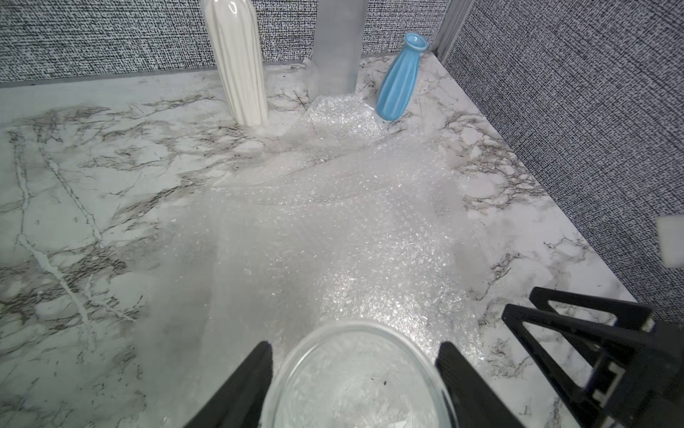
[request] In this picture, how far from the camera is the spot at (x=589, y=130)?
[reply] 42.9 centimeters
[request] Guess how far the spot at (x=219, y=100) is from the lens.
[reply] 39.6 centimeters
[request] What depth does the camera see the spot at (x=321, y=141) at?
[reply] 39.7 centimeters
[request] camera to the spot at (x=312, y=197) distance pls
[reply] 34.7 centimeters
